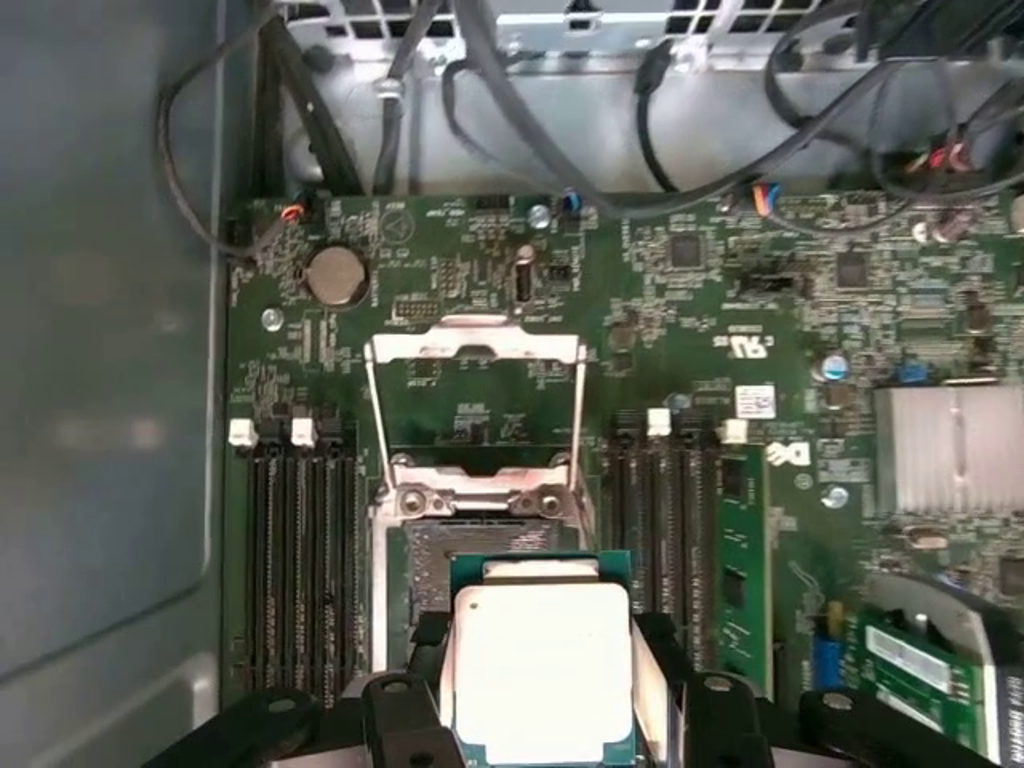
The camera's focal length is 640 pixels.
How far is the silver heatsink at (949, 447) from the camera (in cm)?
21.2
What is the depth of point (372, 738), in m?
0.094
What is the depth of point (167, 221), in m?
0.192
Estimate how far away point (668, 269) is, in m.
0.223
